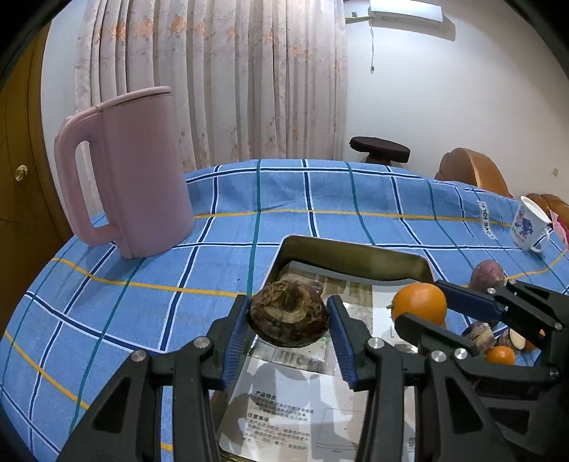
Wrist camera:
Input: Which appears later when sweeping across the photo from left to right, the pink jug or the dark fruit at 287,313?
Output: The dark fruit.
Input: Which of the pink jug or the dark fruit at 287,313 could the wrist camera touch with a shorter straight move?
Output: The dark fruit.
Input: Which of the two gets the smaller horizontal pixel coordinate, the dark fruit at 287,313 or the pink jug?
Output: The pink jug.
Input: Suppose the image is rotated 180 degrees. Which of the pink jug or the dark fruit at 287,313 would end up nearer the top edge?
Output: The dark fruit.
